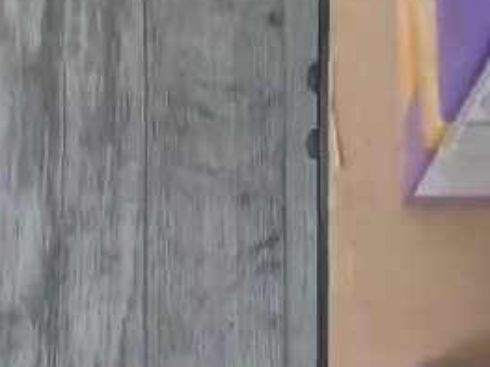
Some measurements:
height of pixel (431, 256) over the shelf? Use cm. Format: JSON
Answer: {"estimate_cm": 0}
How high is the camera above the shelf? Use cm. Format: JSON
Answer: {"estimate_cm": 31}
